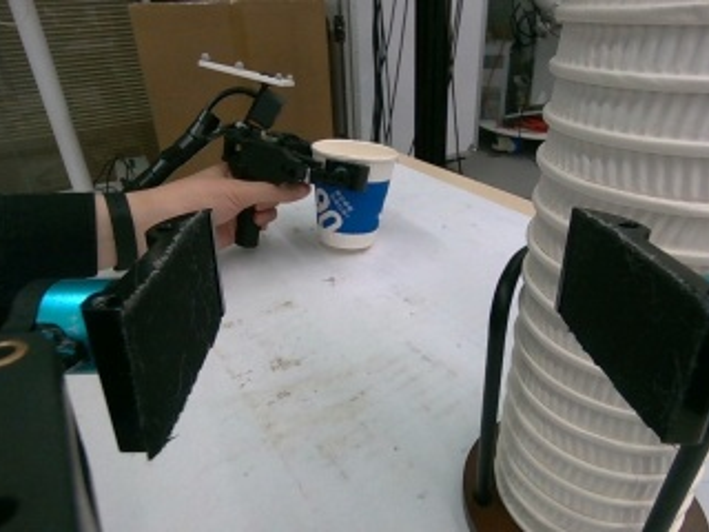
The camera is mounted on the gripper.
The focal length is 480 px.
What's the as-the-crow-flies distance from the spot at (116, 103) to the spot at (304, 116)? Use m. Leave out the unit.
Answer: 1.14
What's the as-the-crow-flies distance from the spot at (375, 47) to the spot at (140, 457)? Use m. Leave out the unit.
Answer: 1.38
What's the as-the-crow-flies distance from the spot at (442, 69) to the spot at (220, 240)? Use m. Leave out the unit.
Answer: 1.29
